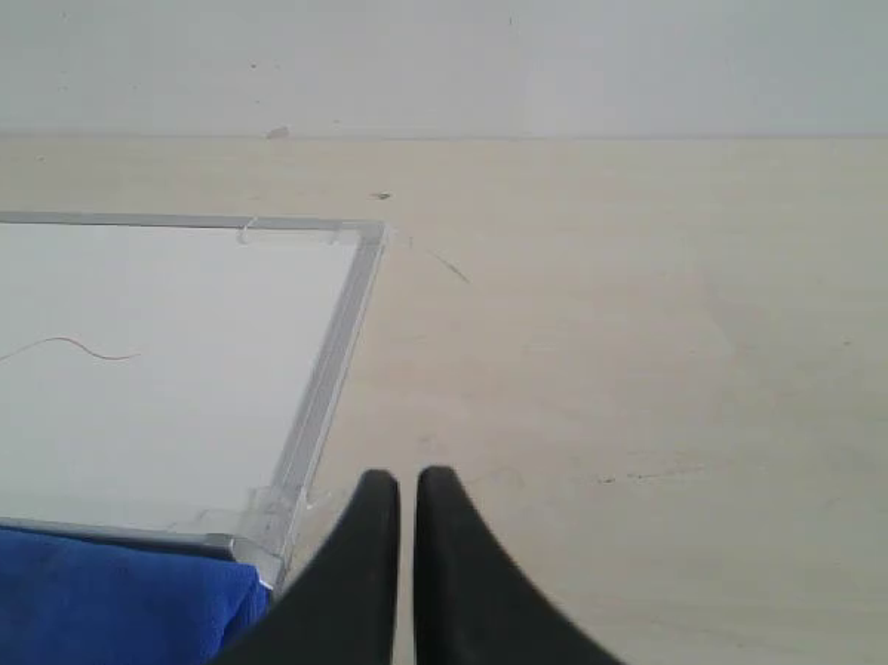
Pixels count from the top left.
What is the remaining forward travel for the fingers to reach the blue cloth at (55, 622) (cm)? 10.2 centimetres
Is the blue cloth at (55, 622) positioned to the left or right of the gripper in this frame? Left
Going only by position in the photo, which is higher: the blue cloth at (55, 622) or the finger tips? The finger tips
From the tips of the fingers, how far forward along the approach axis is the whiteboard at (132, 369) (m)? 0.282 metres
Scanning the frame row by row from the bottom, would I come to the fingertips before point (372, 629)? No
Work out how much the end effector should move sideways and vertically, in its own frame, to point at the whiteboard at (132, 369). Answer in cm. 15.5 centimetres to the left, 9.8 centimetres down
